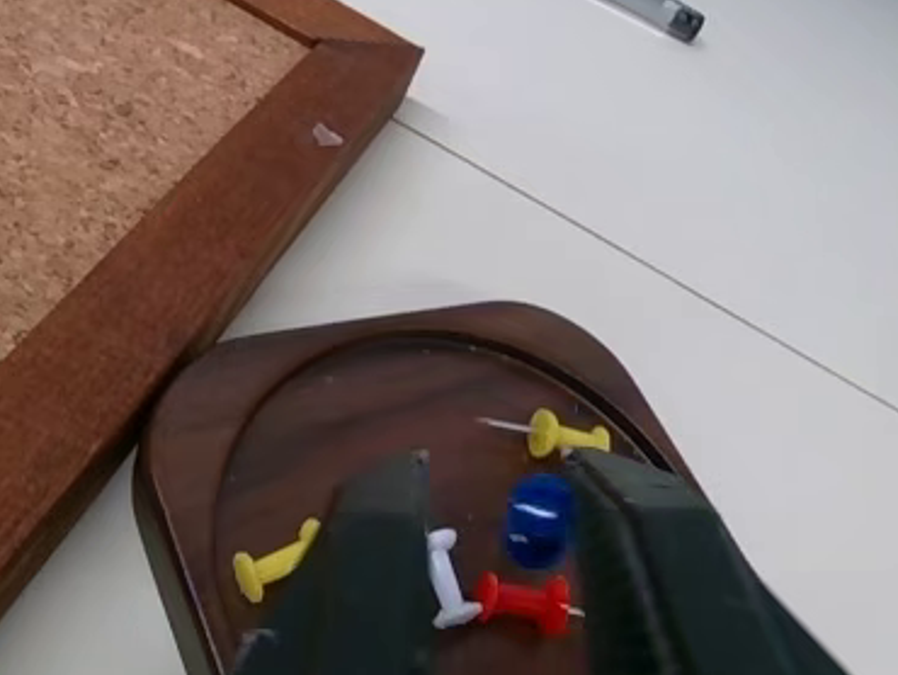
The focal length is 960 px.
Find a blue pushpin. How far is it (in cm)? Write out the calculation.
Position in the image: (537, 520)
Edge pixels: (537, 474), (537, 571)
Span in the image = 571 - 474 = 97 px
Real span ≈ 1.6 cm
Distance = focal length · real span / span in the image = 960 · 1.6 / 97 = 15.8 cm
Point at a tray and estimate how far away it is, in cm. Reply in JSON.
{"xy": [231, 457], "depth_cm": 13.5}
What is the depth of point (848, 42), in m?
0.326
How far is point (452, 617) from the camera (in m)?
0.136
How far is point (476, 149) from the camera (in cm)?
21.5
